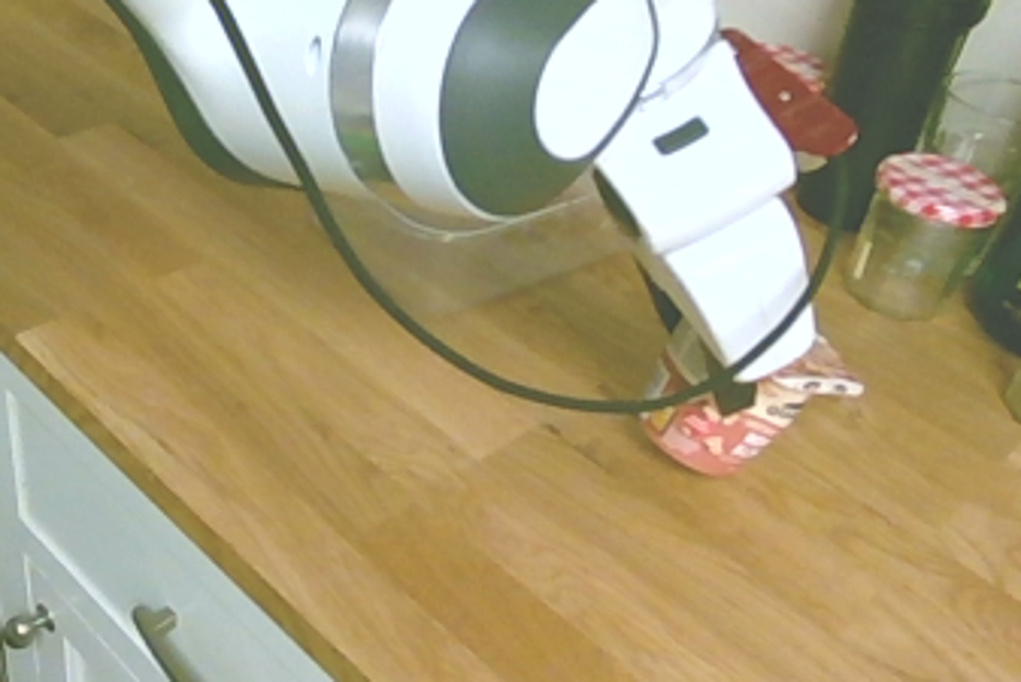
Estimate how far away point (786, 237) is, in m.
0.456
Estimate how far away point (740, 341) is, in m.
0.476
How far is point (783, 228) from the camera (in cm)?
45.5
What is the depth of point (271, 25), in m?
0.416
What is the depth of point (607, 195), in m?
0.477
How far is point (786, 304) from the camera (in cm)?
47.0
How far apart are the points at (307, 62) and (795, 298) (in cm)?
21.5
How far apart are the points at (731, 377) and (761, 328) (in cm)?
10.5
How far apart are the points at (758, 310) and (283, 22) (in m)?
0.216
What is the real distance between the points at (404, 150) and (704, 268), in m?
0.142
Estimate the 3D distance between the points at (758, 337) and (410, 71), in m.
0.196
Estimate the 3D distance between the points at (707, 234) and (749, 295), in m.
0.030
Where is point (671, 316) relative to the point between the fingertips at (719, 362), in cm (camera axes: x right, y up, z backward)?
-2.2, 2.4, -1.2
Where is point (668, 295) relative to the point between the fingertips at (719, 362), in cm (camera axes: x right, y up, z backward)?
-2.7, 3.5, -0.2
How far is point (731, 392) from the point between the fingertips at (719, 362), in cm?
4.6
